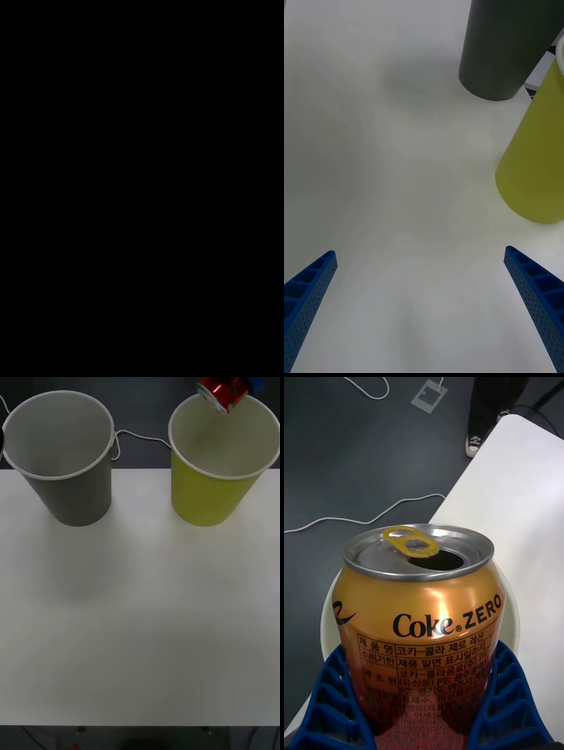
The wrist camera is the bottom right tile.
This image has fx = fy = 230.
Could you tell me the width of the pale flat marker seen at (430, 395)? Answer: 0.16 metres
